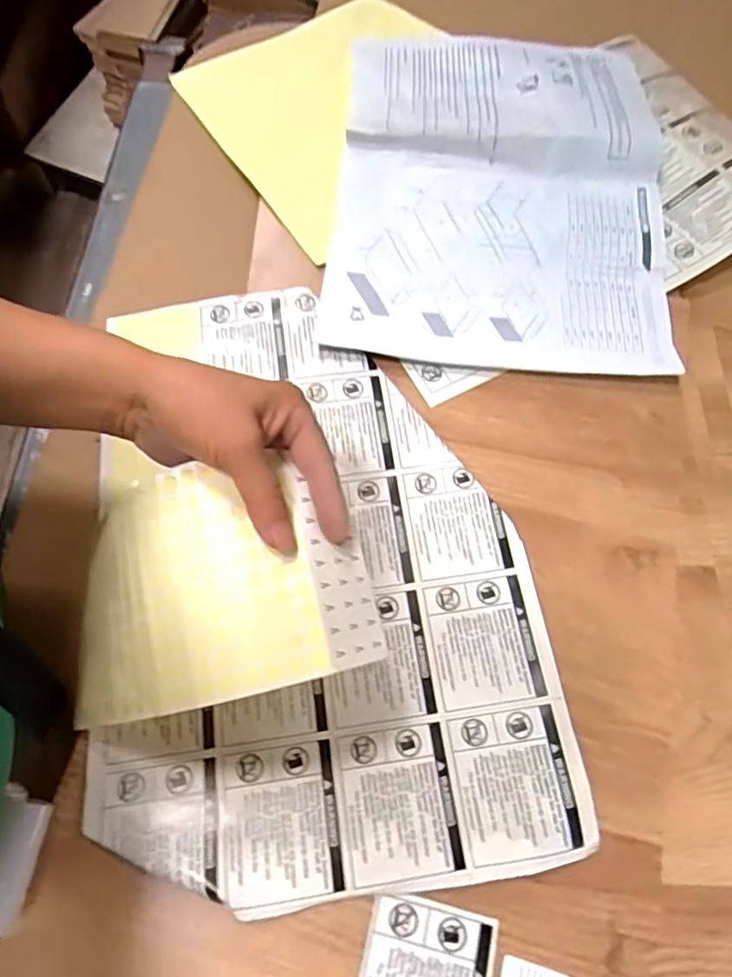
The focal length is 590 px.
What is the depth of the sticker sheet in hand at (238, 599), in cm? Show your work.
Edge pixels: (81, 642), (386, 642)
True span ≈ 17.1 cm
Span in the image = 386 - 81 = 305 px
Distance from the camera = focal length · true span / span in the image = 590 · 17.1 / 305 = 33.1 cm
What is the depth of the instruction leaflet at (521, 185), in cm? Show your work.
Edge pixels: (336, 205), (661, 205)
True span ≈ 28.8 cm
Span in the image = 661 - 336 = 325 px
Distance from the camera = focal length · true span / span in the image = 590 · 28.8 / 325 = 52.3 cm
